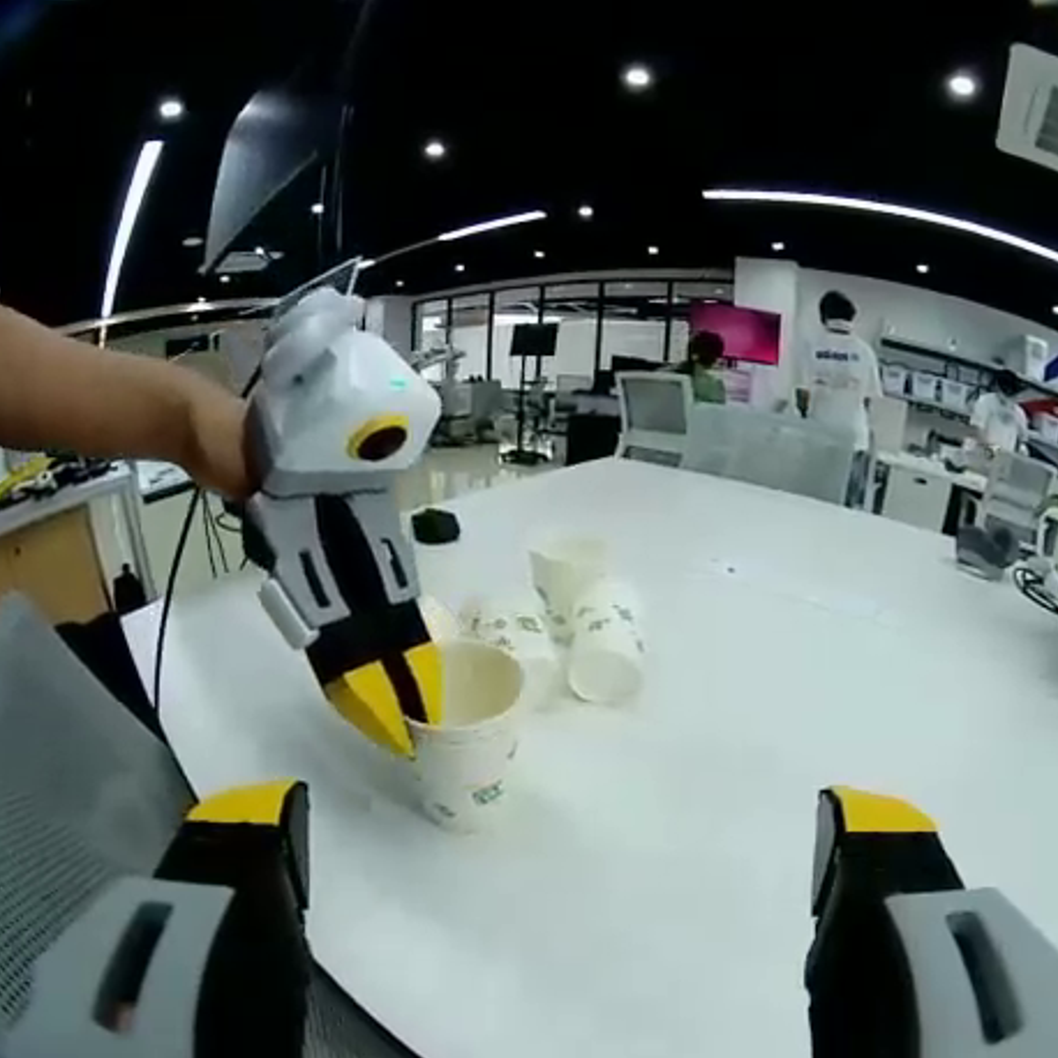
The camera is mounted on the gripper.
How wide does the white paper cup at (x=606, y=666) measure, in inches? 2.0 inches
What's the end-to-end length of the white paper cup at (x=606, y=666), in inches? 3.9 inches
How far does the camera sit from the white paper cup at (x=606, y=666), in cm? 34.5 centimeters
